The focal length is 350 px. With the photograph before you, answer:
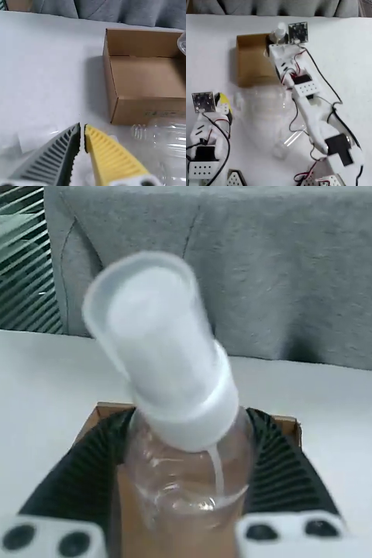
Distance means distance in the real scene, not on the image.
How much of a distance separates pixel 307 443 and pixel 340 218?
0.557ft

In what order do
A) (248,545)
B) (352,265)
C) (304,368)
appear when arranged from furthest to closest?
1. (304,368)
2. (352,265)
3. (248,545)

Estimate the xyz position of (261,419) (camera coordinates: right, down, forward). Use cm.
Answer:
(2.6, 1.6, 12.1)

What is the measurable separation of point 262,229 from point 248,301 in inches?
2.62

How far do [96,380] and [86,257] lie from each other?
5.07 inches

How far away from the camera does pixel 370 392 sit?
0.317 m

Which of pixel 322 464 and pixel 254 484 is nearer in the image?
pixel 254 484

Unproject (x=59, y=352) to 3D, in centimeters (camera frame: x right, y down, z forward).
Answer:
(-15.2, -2.4, 42.3)

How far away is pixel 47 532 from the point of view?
0.073 meters

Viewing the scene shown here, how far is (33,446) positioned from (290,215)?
11.41 inches

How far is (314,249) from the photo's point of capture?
0.265 metres

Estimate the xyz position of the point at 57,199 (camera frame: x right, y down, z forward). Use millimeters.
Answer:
(-116, -155, 314)

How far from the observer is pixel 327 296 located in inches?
11.44

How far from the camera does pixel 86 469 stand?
0.319 feet

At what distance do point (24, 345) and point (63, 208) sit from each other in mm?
194

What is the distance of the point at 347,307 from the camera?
292 mm

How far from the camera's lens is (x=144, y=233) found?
304mm

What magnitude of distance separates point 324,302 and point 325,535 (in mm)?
254

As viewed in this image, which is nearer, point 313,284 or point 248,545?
point 248,545

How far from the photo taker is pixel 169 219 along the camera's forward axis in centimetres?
28.5

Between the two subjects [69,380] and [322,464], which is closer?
[322,464]

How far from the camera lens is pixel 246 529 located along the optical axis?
7.6cm

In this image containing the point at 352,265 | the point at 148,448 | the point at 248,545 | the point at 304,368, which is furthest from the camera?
the point at 304,368
